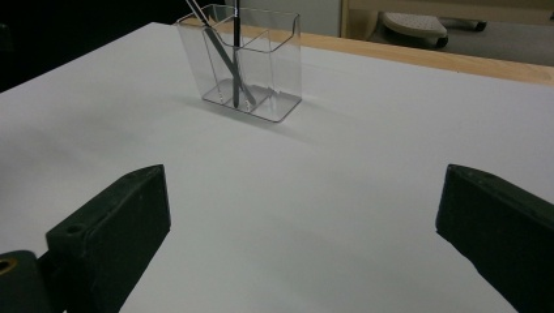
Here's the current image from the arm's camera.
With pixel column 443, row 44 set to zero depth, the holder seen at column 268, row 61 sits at -1400mm.
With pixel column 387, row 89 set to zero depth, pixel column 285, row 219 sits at -120mm.
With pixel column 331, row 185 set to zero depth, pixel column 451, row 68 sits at 155mm.
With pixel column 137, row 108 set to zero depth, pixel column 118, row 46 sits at 170mm.
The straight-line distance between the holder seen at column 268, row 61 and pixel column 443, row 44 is 1812mm.
